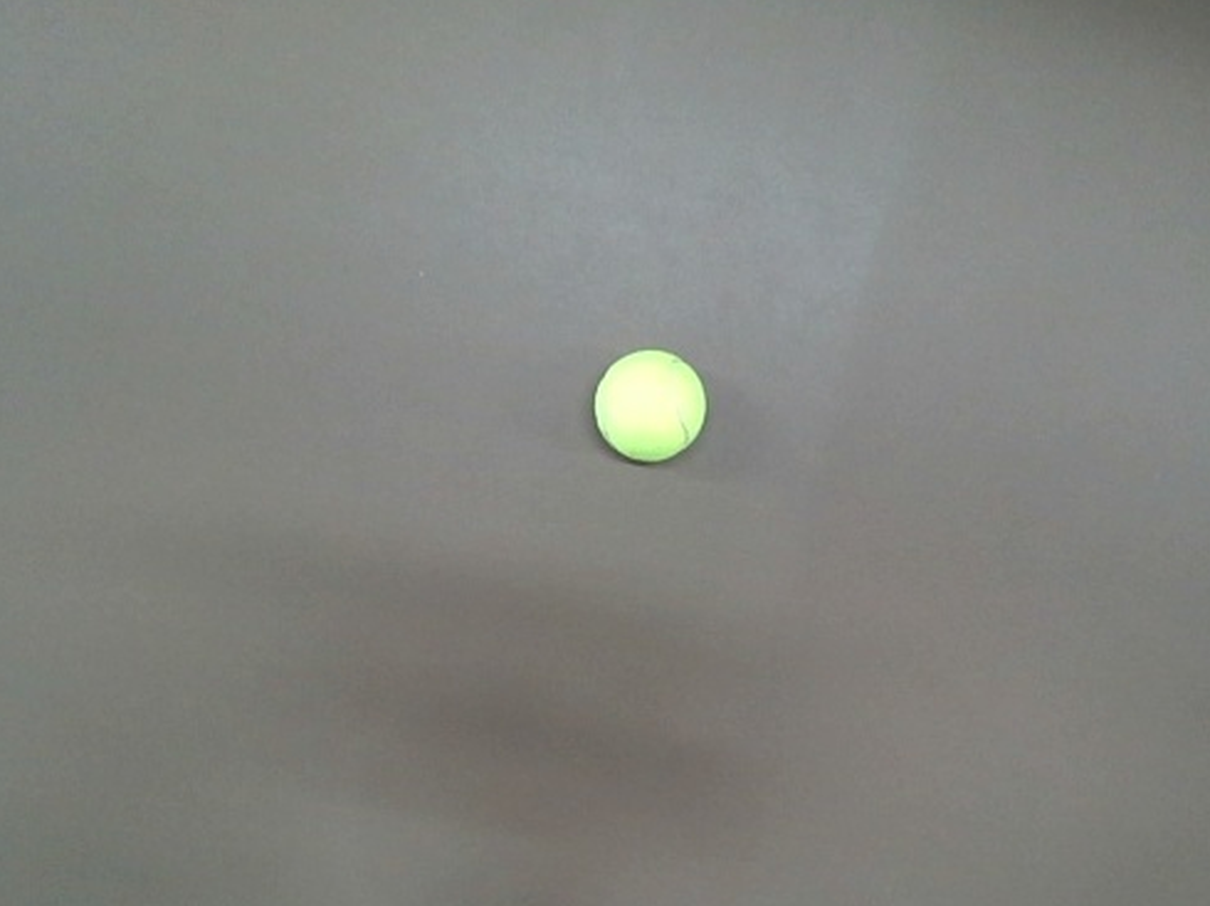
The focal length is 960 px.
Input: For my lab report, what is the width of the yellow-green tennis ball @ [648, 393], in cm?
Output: 6.4 centimetres
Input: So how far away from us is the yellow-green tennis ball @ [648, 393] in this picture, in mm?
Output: 556 millimetres
